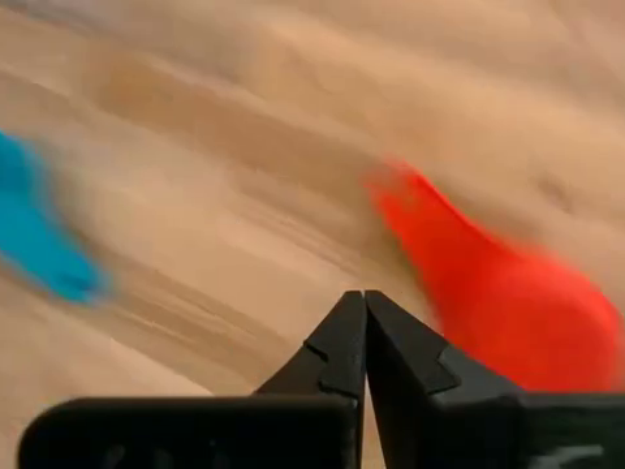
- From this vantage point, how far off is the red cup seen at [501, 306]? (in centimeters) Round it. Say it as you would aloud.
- Twenty-one centimetres
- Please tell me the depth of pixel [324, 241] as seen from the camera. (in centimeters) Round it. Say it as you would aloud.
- Twenty-three centimetres
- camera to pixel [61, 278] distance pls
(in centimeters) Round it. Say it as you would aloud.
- Twenty-six centimetres
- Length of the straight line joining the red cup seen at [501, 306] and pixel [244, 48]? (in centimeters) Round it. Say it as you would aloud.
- Nineteen centimetres
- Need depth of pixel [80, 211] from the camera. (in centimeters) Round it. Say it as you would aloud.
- Twenty-six centimetres
